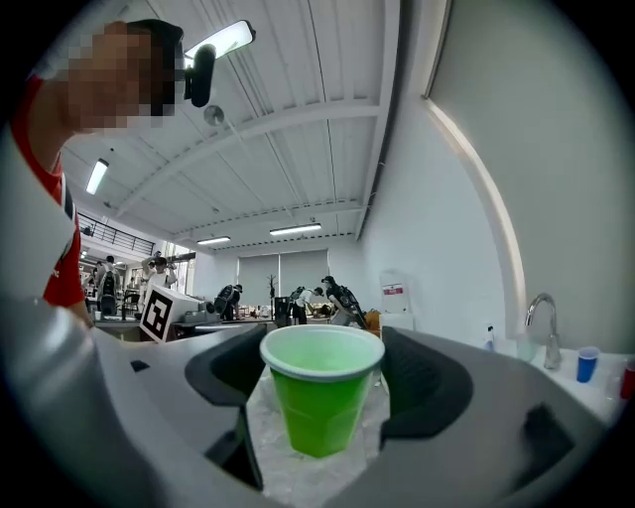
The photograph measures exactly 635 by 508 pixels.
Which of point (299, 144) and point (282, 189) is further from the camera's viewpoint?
point (282, 189)

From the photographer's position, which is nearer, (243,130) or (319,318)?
(243,130)

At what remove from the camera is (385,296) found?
4.956 ft

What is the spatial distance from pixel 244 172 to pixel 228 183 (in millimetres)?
428

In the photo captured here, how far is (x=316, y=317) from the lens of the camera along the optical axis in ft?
14.04

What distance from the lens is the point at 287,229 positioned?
10.986ft

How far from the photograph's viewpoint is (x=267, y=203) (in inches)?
116.31

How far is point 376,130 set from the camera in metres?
1.29

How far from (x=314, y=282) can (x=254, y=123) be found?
425.6 cm

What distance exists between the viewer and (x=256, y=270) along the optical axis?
4.98 meters

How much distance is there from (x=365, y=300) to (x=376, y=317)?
172.1cm

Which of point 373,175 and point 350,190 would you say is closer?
point 373,175

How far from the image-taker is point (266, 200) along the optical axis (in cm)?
283.8

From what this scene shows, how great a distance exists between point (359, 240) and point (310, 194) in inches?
100.15

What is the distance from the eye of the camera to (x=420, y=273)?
4.133 feet

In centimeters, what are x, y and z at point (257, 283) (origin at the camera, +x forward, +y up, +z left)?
(489.7, -96.7, 211.9)

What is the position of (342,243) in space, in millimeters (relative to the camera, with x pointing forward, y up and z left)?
(4796, 379, -772)
